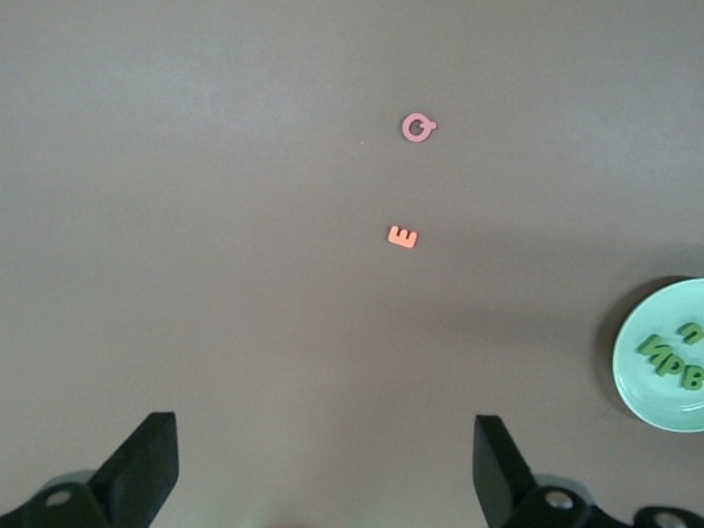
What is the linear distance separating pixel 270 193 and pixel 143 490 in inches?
19.86

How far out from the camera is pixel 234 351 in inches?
25.78

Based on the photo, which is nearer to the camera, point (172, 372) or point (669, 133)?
point (669, 133)

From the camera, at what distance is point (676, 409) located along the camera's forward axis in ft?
2.096

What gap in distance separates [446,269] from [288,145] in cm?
24.5

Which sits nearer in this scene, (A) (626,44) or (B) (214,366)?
(A) (626,44)

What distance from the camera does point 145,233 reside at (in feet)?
2.057

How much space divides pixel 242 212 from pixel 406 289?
22.3 cm

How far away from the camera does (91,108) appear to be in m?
0.598

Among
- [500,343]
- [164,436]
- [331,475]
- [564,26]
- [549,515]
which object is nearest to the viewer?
[549,515]

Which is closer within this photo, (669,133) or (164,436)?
(164,436)

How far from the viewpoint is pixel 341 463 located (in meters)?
0.682

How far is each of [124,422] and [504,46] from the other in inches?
26.60

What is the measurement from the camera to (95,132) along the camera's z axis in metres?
0.603

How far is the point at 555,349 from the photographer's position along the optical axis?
639 millimetres

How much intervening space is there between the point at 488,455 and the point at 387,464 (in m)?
0.589

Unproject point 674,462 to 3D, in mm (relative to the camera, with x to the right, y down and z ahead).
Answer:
(428, 264, 666)

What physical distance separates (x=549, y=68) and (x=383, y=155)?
21.5 centimetres

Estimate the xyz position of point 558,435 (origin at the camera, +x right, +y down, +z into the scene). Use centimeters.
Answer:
(27.2, 22.5, 66.3)

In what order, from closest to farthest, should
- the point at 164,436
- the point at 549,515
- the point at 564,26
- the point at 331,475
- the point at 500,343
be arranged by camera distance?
the point at 549,515 → the point at 164,436 → the point at 564,26 → the point at 500,343 → the point at 331,475

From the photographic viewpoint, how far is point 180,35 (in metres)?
0.577

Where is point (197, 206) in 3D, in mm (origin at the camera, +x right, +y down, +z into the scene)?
(-190, -71, 618)

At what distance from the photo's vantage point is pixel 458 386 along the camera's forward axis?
25.74 inches
